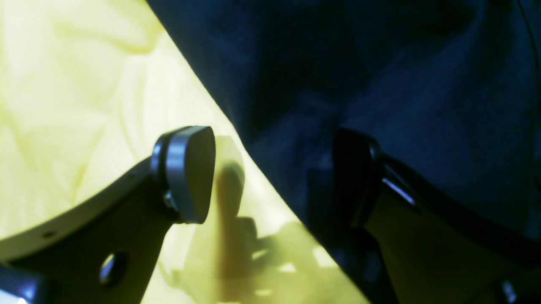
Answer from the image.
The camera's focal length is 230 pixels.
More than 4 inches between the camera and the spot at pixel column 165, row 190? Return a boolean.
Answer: False
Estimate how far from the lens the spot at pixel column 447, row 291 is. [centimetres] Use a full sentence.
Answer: The spot at pixel column 447, row 291 lies at roughly 5.6 centimetres from the camera.
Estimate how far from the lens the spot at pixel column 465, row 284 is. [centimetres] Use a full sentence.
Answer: The distance from the camera to the spot at pixel column 465, row 284 is 5.2 centimetres.
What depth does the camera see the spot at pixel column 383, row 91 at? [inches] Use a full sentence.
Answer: Measured from the camera, the spot at pixel column 383, row 91 is 4.4 inches away.
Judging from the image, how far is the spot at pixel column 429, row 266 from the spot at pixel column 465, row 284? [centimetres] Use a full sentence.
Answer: Measured point to point, the spot at pixel column 429, row 266 and the spot at pixel column 465, row 284 are 0.9 centimetres apart.
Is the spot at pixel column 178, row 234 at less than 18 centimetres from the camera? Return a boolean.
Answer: True
